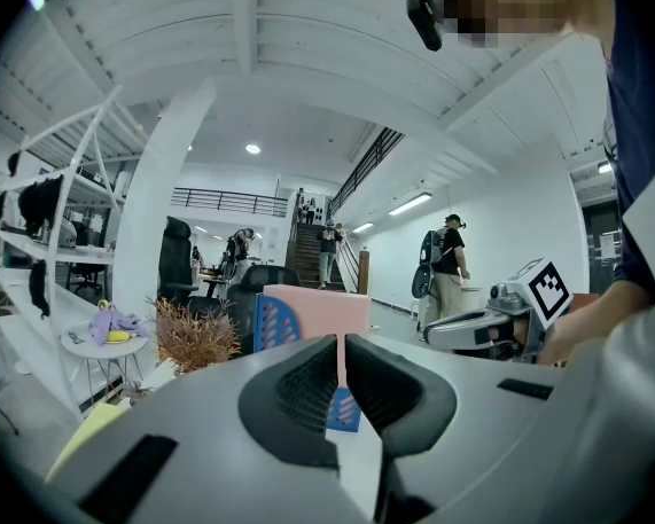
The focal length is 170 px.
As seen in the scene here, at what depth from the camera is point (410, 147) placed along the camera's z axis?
1801 mm

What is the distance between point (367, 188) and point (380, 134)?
120.7 centimetres

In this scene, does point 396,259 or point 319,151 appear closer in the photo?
point 396,259

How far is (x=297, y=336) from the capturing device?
32.7 centimetres

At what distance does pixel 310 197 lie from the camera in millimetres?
6777

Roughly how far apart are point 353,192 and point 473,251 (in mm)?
2808

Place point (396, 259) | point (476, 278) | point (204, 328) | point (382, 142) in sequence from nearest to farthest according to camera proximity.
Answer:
point (204, 328)
point (476, 278)
point (382, 142)
point (396, 259)

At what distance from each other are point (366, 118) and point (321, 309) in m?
1.756

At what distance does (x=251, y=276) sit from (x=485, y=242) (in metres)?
2.781

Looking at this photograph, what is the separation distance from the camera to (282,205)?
20.498 feet

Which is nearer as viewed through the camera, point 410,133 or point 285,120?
point 410,133

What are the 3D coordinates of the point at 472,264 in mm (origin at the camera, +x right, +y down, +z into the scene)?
(2099, 62, 2053)

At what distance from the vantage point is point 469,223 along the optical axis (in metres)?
2.109

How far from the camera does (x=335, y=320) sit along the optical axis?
32.8cm

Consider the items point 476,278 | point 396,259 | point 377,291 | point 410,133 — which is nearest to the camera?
point 410,133

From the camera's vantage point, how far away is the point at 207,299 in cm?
138.4

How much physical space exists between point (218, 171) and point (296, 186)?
3.167 m

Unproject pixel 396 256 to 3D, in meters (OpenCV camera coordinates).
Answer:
(1.617, -0.125, 3.865)

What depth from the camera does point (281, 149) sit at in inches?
214.67

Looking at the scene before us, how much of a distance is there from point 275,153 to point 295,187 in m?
1.551

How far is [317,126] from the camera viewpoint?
4.467m

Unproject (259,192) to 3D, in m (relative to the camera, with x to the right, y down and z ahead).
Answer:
(-2.620, -2.659, 6.091)

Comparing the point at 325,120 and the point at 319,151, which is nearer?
the point at 325,120
